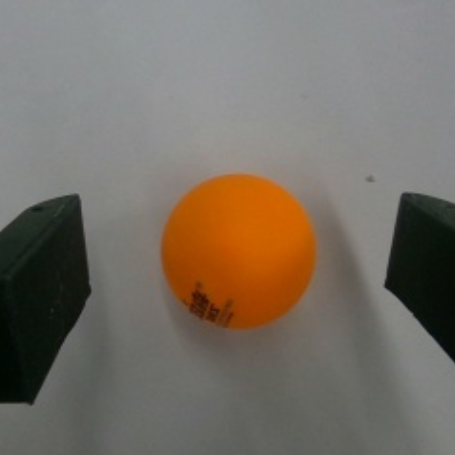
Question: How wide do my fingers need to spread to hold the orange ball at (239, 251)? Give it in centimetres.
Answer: 3.7 centimetres

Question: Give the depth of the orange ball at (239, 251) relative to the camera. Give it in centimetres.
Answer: 9.2 centimetres

